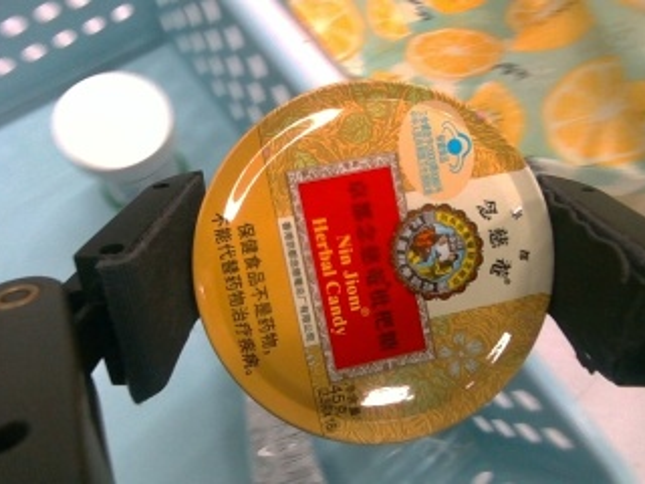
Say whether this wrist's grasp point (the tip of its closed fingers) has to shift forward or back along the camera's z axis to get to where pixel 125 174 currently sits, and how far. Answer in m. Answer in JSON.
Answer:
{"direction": "forward", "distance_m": 0.057}

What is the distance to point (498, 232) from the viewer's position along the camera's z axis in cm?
7.6

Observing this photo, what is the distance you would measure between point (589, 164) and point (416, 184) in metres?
0.17

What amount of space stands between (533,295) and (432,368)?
0.02m

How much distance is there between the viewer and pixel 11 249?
0.20m

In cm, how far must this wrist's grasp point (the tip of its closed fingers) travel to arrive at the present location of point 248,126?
11.8

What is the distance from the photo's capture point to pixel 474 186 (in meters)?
0.08

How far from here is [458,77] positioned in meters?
0.24

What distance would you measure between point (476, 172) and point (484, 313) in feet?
0.08

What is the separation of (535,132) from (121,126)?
0.602 feet

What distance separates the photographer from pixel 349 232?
7.5 cm

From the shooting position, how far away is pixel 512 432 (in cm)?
16.0

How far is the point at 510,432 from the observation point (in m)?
0.16

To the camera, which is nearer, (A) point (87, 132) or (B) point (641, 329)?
(B) point (641, 329)

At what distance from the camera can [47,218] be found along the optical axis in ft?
0.67

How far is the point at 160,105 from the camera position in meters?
0.17

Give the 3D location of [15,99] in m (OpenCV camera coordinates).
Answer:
(-0.149, -0.069, 0.217)

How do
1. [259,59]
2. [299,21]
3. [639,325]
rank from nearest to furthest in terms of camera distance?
[639,325] < [259,59] < [299,21]

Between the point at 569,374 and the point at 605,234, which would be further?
the point at 569,374

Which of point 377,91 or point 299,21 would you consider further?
point 299,21

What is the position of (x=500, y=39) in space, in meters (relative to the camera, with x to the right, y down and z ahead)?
(0.107, -0.121, 0.256)

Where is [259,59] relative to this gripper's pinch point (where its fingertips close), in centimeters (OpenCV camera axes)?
(-3.2, -6.1, 5.1)

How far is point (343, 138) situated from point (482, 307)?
39mm

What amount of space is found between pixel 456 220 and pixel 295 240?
0.03m

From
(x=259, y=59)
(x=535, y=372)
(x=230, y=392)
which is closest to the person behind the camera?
(x=535, y=372)

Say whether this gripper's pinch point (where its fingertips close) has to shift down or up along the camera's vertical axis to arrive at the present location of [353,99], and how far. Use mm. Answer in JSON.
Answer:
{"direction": "up", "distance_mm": 20}

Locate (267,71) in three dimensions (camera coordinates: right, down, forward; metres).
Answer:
(-0.020, -0.061, 0.158)
